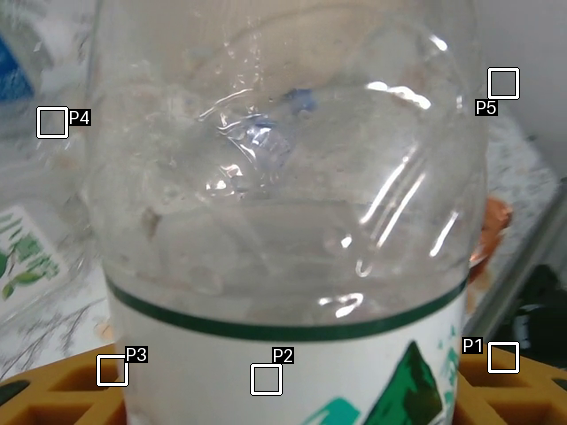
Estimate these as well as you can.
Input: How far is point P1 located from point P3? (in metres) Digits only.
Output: 0.080
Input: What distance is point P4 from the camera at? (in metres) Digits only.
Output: 0.271
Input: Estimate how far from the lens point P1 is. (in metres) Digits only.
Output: 0.070
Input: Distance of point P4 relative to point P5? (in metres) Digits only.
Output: 0.709
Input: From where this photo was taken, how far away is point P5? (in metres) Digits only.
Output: 0.631
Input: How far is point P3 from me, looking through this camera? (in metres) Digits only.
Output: 0.071
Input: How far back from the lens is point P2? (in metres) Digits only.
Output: 0.034
